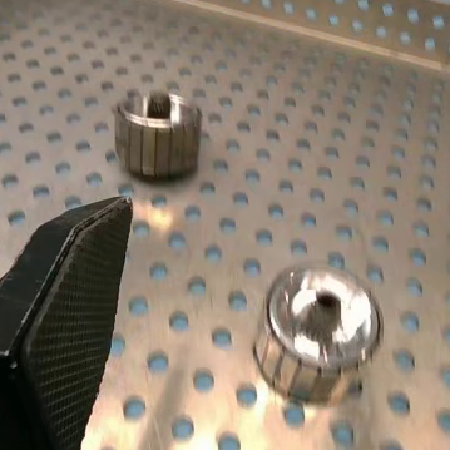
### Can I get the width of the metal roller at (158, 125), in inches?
1.3

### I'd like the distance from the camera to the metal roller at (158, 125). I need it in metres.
0.191

